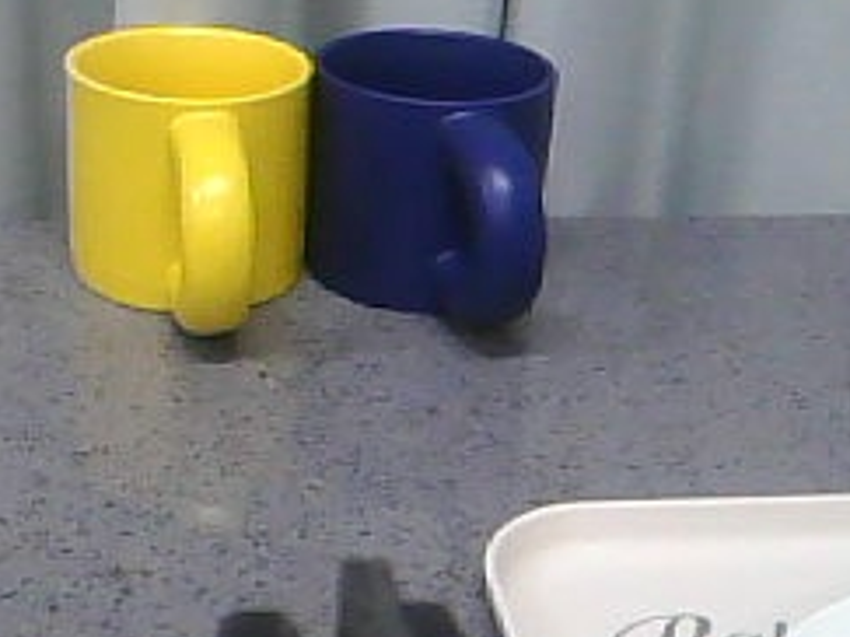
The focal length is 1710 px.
Which object has less sideways clearance from the picture's right border, the yellow mug @ (190,113) or the navy mug @ (431,120)? -> The navy mug
If a robot that mixes up left and right were told to grab the one on the left in this view, which of the navy mug @ (431,120) or the yellow mug @ (190,113) would it grab? -> The navy mug
